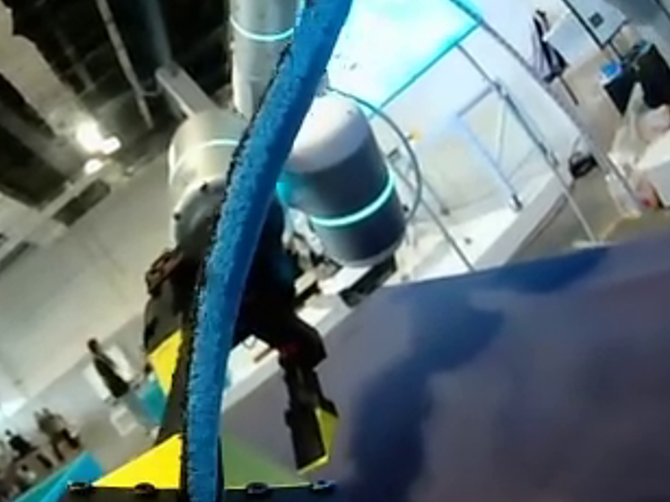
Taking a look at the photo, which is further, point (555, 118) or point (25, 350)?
point (25, 350)

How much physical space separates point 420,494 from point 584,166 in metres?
3.486

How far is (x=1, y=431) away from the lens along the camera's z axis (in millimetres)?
5782

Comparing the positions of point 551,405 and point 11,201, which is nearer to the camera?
point 551,405

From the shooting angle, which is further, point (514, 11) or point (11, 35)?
point (11, 35)

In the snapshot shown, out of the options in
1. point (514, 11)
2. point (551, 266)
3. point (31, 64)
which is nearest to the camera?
point (551, 266)

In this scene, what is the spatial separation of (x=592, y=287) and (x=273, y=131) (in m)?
0.406

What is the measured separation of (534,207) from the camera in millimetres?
2950

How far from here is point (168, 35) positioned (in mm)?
6257

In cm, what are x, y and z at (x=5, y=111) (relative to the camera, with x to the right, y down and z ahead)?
(-460.5, -212.1, 517.4)

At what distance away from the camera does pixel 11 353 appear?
20.281ft

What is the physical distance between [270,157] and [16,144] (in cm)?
784.4

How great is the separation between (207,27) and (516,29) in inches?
213.82

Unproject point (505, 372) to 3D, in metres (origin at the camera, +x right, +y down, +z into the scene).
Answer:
(0.157, 0.103, 0.381)

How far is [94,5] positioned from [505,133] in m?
5.407

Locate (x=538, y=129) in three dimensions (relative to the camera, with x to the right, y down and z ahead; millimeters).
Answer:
(1652, -925, 3299)

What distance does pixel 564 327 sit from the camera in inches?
14.62

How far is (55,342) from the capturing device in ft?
20.774

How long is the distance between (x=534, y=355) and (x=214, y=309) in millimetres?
362

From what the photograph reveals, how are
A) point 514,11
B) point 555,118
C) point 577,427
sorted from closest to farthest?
point 577,427 → point 514,11 → point 555,118

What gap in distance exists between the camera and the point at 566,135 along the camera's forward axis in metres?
3.208

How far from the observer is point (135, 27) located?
19.076ft

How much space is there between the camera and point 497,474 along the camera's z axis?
271 mm
